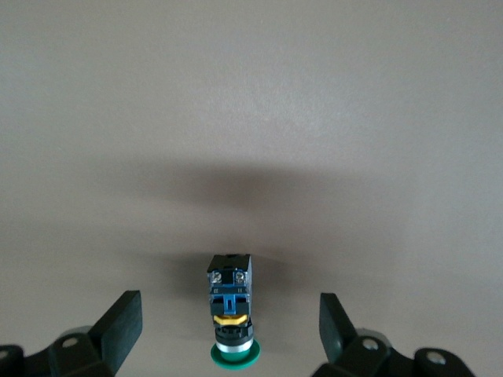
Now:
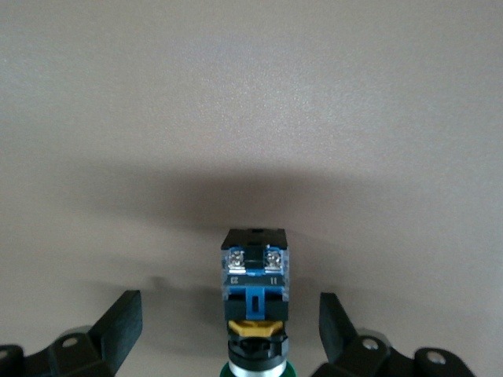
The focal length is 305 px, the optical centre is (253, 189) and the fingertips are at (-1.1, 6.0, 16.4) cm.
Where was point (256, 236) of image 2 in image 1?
[230, 260]
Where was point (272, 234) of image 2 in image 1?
[240, 259]
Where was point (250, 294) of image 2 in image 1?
[226, 299]
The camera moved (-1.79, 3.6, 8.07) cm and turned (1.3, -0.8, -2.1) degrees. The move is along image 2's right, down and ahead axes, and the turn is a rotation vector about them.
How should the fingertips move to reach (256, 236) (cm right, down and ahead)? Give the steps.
Same point in image 1: (230, 260)
Lens distortion: small, but the parallax is too slight for a reliable depth
Depth ~ 14.8 cm
Right of the camera = (x - centre x) * depth / focal length = (256 - 253) * 14.8 / 305 = 0.1 cm
Down from the camera = (y - centre y) * depth / focal length = (236 - 189) * 14.8 / 305 = 2.3 cm
Offset = (right, down, depth) - fingertips = (0.1, 2.3, 14.8) - (-1.1, 6.0, 16.4) = (1.2, -3.7, -1.6) cm
Would the fingertips close on that exact spot? no
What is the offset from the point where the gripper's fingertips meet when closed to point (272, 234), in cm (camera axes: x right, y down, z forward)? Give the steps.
Same point in image 1: (240, 259)
Lens distortion: small
Corrected for the turn = (240, 259) rotated by (-1.3, 0.8, 2.1) degrees = (242, 266)
Disparity in y = 266 - 234 = 32 px
Pixels from centre = 266 - 189 = 77 px
Depth = (focal length * move down - pixels from centre * move ahead) / disparity = (305 * 3.6 - 77 * 8.07) / 32 = (1098 - 621.39) / 32 = 476.61 / 32 = 14.9 cm
Right of the camera = (x - centre x) * depth / focal length = (272 - 253) * 14.9 / 305 = 0.9 cm
Down from the camera = (y - centre y) * depth / focal length = (234 - 189) * 14.9 / 305 = 2.2 cm
Offset = (right, down, depth) - fingertips = (0.9, 2.2, 14.9) - (-1.1, 6.0, 16.4) = (2.0, -3.8, -1.5) cm
Would the fingertips close on that exact spot? no
